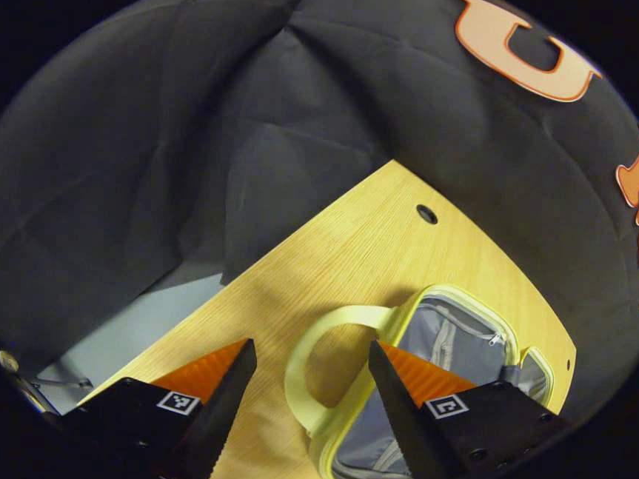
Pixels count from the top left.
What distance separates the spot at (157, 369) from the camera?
13.4 cm.

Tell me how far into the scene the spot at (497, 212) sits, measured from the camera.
45.9 cm.

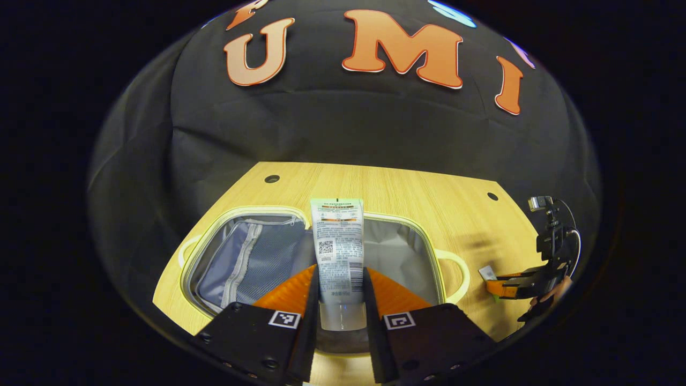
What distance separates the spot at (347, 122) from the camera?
51.5 cm.

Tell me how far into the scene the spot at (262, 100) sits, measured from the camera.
46.8 cm.

